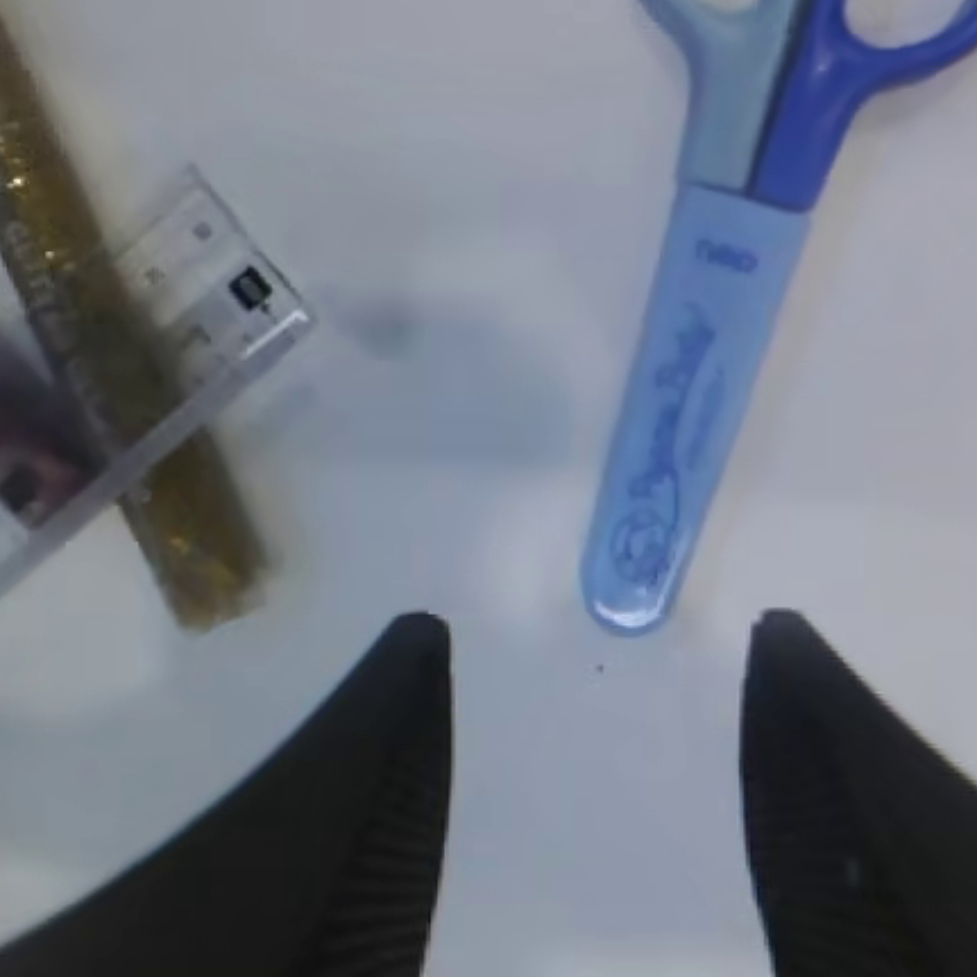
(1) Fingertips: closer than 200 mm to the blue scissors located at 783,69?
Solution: yes
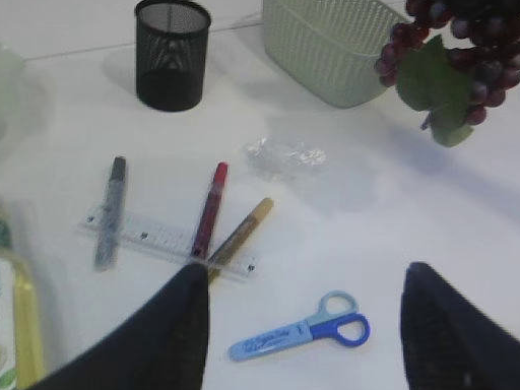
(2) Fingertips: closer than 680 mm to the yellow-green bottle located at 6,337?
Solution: yes
